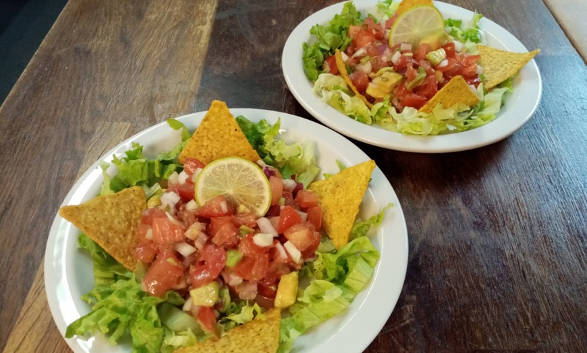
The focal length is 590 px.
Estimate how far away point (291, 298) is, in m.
0.370
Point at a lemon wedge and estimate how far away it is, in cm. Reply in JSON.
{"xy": [235, 184], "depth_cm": 39.9}
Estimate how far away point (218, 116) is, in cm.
42.0
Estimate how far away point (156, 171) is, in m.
0.429
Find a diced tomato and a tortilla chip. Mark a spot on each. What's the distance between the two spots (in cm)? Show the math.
Diced tomato: pixel (162, 275), depth: about 36.3 cm
Tortilla chip: pixel (111, 221), depth: about 37.7 cm
Offset across the image: about 4.7 cm
Depth offset = 37.7 - 36.3 = 1.4 cm
Total distance = sqrt(offset across the image^2 + depth offset^2) = sqrt(4.7^2 + 1.4^2) = 4.9 cm
